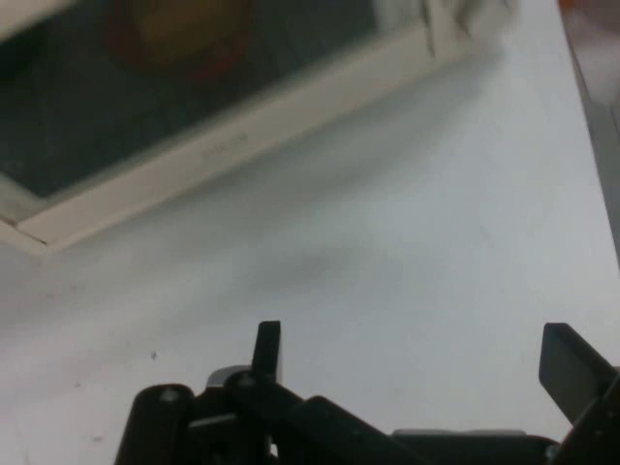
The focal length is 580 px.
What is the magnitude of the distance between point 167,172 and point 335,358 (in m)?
0.216

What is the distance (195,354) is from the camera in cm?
51.2

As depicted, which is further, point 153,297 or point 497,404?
point 153,297

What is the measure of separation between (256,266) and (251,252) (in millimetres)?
16

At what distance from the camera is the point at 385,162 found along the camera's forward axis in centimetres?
53.5

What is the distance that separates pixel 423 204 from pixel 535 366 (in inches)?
6.23

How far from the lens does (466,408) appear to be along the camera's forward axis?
17.36 inches

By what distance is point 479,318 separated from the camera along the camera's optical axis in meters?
0.463

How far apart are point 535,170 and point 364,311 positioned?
187 mm

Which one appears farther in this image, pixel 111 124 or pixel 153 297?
pixel 153 297

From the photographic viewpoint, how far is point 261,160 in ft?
1.870

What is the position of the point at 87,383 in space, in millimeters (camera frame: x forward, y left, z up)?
(527, 199, -135)

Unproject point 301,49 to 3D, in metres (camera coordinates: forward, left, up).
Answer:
(0.454, 0.007, 0.141)

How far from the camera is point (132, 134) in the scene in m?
0.477

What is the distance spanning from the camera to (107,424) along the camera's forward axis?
507 mm

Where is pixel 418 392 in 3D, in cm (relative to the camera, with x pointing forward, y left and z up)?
(45.4, -8.3, -12.4)

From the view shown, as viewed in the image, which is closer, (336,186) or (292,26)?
(292,26)

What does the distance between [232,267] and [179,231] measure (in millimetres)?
70

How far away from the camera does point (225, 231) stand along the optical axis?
550mm

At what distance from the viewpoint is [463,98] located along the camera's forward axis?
0.539 meters

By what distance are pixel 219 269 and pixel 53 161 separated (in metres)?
0.165
